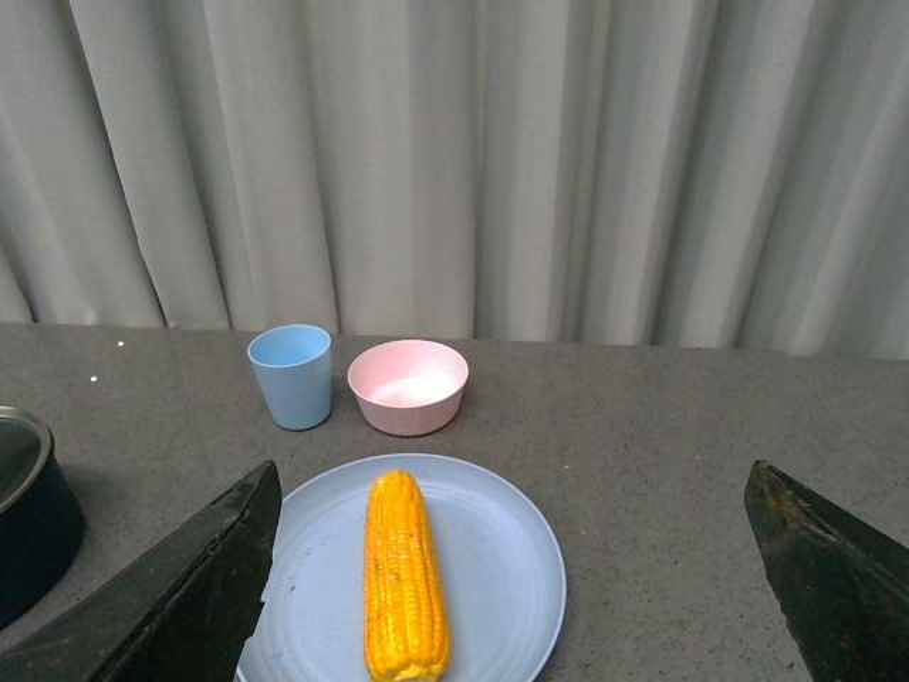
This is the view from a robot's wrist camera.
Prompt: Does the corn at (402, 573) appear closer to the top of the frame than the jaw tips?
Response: no

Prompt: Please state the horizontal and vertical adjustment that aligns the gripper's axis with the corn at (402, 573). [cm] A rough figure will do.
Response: left by 4, down by 23

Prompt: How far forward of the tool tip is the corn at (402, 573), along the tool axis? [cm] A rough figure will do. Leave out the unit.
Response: 16

